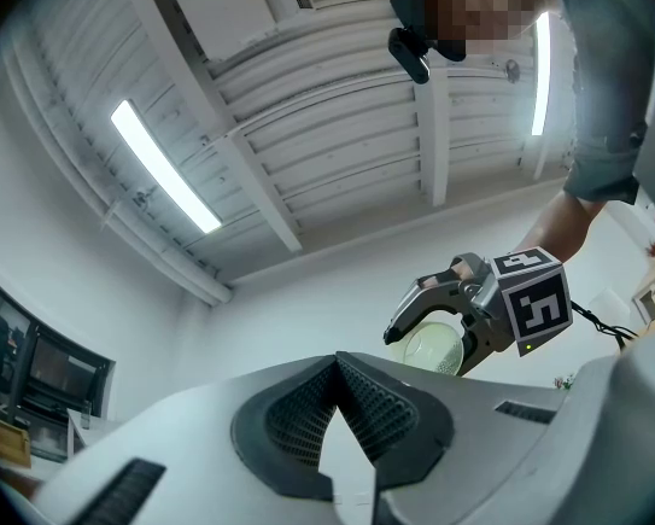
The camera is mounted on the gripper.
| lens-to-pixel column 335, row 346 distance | 135 centimeters |
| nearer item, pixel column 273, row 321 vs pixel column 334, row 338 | Pixel column 334, row 338 |
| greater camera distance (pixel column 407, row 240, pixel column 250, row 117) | Pixel column 407, row 240 |
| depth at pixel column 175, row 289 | 197 centimeters |
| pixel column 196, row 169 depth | 137 centimeters |
